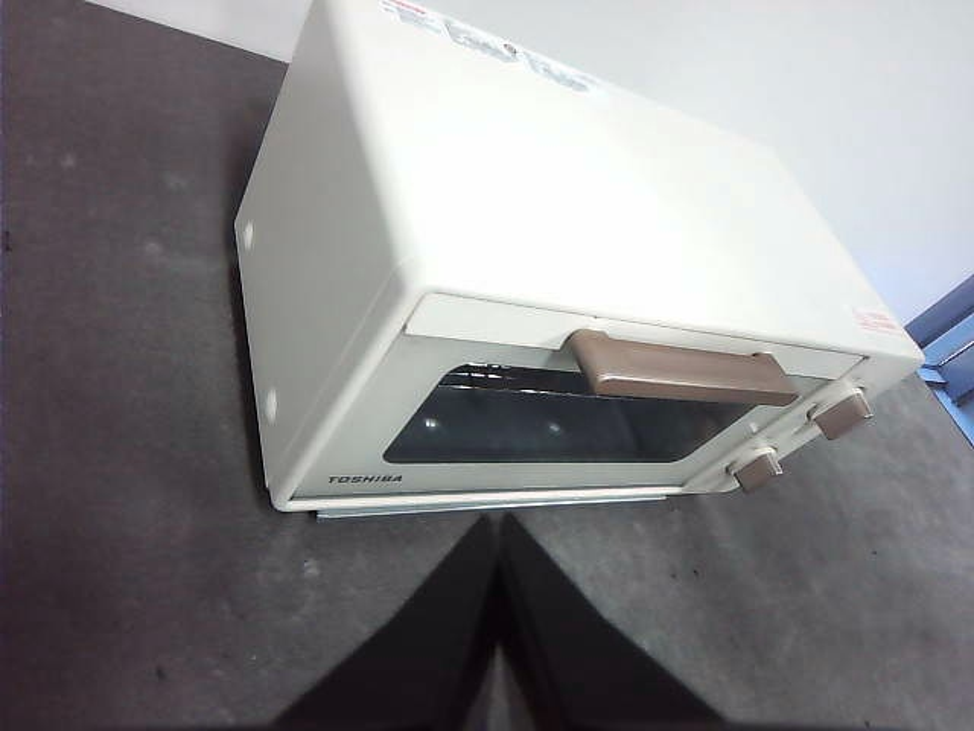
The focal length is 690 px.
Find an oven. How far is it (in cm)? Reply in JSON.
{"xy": [579, 200], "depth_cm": 32.4}
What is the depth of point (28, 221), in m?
0.41
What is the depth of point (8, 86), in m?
0.46
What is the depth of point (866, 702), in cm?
51.9
